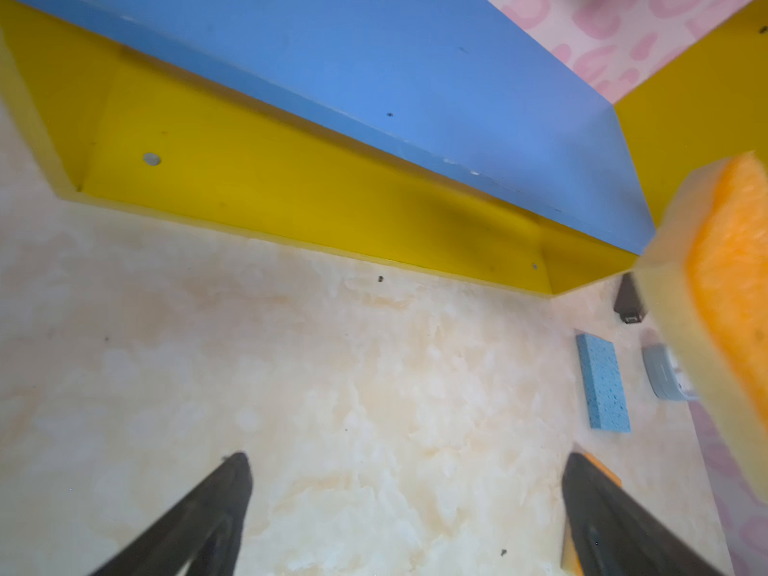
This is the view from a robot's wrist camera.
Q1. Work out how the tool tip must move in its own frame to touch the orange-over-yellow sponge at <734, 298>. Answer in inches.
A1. right 4.3in, then up 1.5in, then forward 1.2in

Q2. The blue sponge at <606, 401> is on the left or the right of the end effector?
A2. right

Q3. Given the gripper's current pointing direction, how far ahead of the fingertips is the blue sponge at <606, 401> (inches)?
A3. 10.3in

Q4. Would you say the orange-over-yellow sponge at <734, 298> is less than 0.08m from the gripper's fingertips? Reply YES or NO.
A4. NO

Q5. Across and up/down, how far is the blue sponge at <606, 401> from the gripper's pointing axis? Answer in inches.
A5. right 11.0in, then down 9.3in

